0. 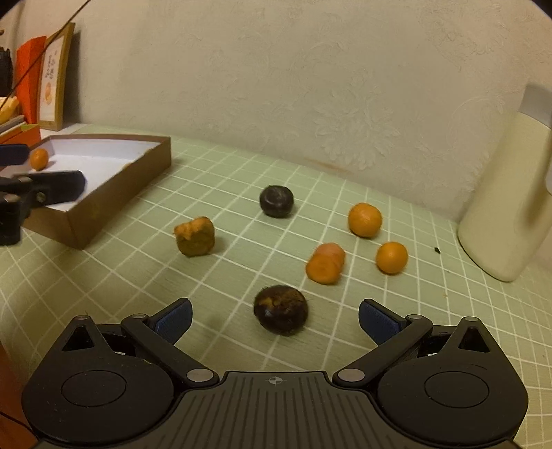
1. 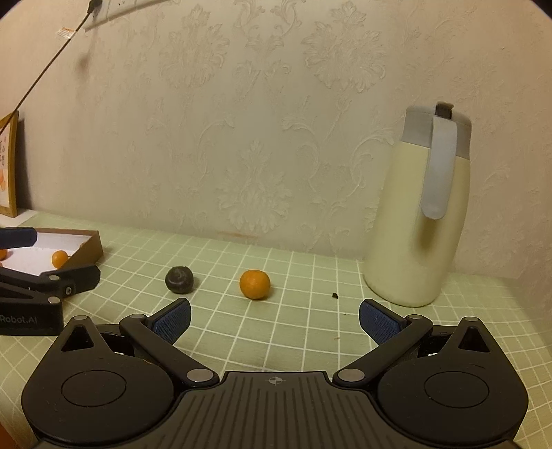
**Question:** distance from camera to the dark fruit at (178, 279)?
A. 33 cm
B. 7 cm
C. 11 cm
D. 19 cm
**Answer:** A

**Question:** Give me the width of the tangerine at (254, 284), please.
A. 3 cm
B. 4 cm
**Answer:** B

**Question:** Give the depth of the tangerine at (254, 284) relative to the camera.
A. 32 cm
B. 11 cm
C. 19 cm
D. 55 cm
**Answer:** A

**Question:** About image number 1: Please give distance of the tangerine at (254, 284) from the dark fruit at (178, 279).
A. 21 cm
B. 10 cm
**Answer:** B

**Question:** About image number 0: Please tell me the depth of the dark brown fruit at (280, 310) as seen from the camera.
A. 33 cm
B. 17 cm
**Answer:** B

